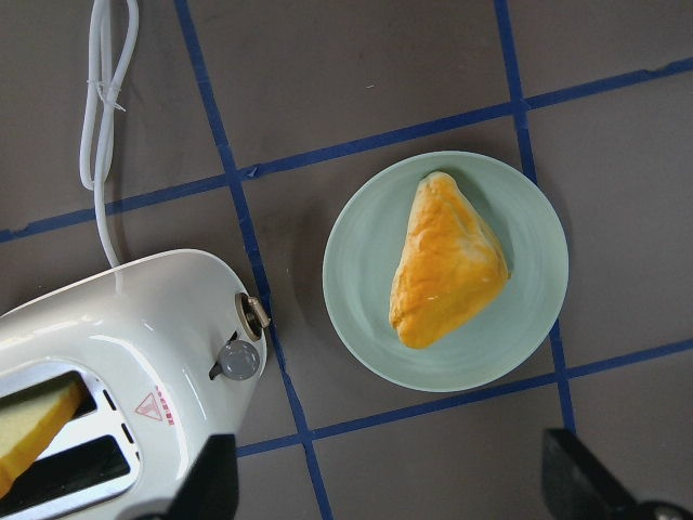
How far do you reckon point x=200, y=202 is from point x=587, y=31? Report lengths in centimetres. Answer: 33.7
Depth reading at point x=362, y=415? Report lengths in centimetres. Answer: 45.5
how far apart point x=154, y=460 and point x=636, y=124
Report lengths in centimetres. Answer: 42.9
